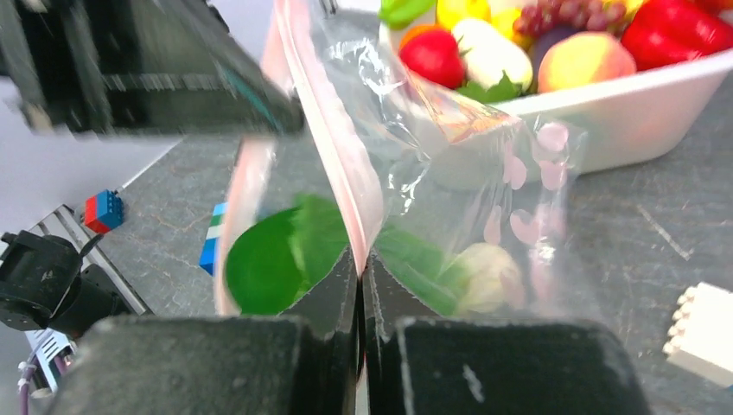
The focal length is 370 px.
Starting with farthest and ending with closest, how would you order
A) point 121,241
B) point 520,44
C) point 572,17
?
point 121,241 → point 520,44 → point 572,17

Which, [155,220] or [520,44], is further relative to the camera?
[155,220]

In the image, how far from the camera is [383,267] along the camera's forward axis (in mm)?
113

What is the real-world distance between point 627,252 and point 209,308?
46.3 cm

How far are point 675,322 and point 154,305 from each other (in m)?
0.563

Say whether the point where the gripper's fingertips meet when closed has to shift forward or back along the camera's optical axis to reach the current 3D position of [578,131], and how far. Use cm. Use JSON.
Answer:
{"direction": "forward", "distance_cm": 19.6}

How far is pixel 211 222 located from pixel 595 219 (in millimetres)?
464

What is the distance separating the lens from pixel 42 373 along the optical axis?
45.7 centimetres

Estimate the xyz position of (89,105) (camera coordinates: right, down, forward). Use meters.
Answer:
(-0.116, -0.044, 0.156)

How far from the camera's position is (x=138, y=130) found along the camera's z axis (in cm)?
16.6

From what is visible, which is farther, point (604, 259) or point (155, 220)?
point (155, 220)

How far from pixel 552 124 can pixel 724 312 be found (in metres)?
0.197

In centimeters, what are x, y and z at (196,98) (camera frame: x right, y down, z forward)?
(-7.4, -4.9, 16.3)

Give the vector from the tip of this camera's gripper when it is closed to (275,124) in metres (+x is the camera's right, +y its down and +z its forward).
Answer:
(-0.038, -0.055, 0.017)

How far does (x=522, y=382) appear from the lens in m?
0.030

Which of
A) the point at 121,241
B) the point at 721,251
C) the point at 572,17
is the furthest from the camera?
the point at 121,241

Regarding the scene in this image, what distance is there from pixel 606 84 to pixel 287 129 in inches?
11.03

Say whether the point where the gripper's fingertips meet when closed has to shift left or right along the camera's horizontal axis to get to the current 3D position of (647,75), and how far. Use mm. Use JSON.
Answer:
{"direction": "right", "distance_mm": 232}

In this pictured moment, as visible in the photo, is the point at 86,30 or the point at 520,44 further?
the point at 520,44

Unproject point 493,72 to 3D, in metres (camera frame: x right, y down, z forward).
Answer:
(0.129, -0.137, 0.372)

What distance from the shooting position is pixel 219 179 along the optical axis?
60.1 centimetres

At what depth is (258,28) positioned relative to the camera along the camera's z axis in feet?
2.713

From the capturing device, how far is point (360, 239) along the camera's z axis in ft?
0.391

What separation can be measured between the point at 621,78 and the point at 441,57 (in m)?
0.161

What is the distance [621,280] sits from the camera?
0.351 meters

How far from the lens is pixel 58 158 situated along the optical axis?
25.23 inches

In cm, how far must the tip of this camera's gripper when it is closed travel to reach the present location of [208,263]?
36.1
